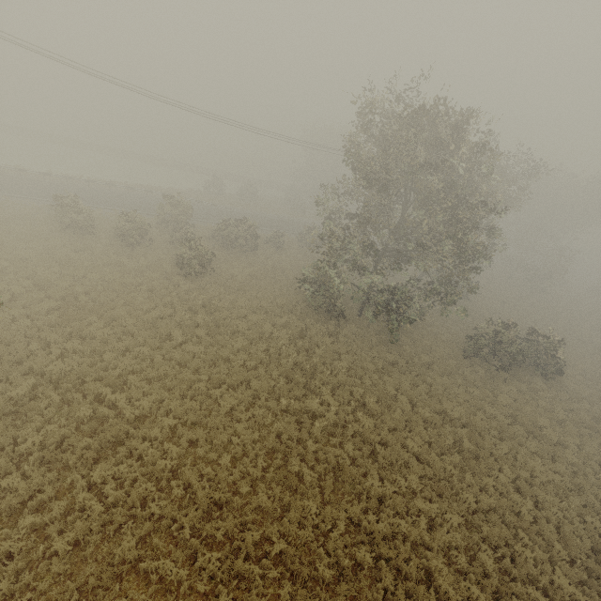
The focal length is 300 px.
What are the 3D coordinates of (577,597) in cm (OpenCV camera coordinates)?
(879, 944, 955)

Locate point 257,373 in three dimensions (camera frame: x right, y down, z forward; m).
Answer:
(-2.20, 3.74, 15.45)

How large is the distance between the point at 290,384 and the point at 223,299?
336 inches

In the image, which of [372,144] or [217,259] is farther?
[217,259]

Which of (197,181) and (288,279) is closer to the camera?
(288,279)

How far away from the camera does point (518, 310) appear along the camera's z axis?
114 ft

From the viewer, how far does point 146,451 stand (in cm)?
1035

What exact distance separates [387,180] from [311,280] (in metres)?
8.07

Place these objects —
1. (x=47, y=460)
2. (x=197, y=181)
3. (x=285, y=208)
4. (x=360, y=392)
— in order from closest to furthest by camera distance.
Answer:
(x=47, y=460) → (x=360, y=392) → (x=285, y=208) → (x=197, y=181)

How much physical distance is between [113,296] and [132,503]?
1208 centimetres

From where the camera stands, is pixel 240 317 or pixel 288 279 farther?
pixel 288 279

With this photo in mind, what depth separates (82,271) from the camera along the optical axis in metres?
18.5

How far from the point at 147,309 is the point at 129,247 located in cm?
900

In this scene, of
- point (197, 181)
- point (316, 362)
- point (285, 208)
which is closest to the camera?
point (316, 362)

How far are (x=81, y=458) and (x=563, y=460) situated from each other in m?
21.3

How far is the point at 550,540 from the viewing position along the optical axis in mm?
11305

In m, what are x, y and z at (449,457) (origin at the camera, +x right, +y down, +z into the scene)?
(6.63, 7.01, 13.39)

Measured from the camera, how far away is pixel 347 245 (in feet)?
65.4

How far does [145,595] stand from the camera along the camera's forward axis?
296 inches
